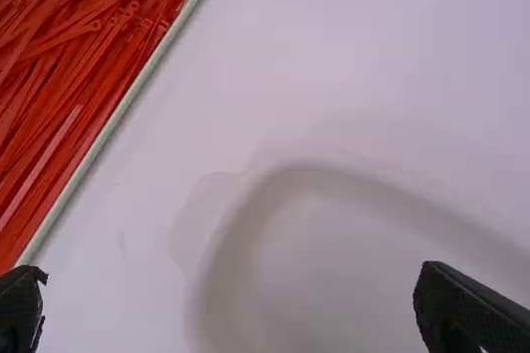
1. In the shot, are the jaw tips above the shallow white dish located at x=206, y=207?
no
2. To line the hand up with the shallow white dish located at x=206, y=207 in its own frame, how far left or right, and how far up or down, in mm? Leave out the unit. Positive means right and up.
[-14, -63]
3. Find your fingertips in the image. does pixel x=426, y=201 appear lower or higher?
higher
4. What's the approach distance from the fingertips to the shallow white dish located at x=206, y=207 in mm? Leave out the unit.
122
